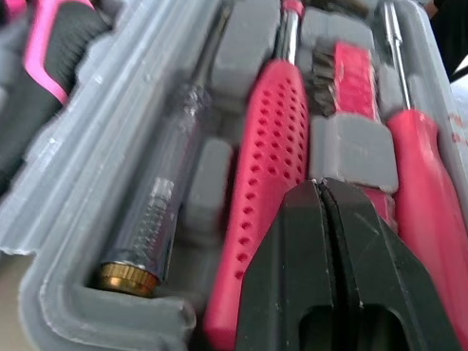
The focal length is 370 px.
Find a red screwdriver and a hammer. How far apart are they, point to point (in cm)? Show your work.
Red screwdriver: pixel (435, 212), depth ~ 11.2 cm
Hammer: pixel (269, 146), depth ~ 11.0 cm
Difference across the image ~ 5.4 cm
Depth difference = 11.2 - 11.0 = 0.2 cm
Total distance = sqrt(difference across the image**2 + depth difference**2) = sqrt(5.4**2 + 0.2**2) = 5.4 cm
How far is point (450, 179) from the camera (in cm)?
12.6
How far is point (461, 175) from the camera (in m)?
0.129
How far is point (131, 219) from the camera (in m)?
0.089
